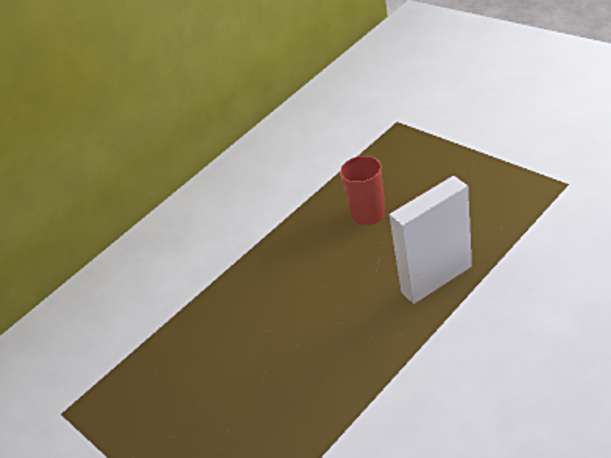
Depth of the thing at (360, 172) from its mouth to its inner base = 7 cm
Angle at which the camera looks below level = 42°
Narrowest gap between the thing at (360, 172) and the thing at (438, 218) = 12 cm
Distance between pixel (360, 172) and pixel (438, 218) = 20 cm
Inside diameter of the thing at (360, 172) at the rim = 5 cm
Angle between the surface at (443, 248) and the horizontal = 90°
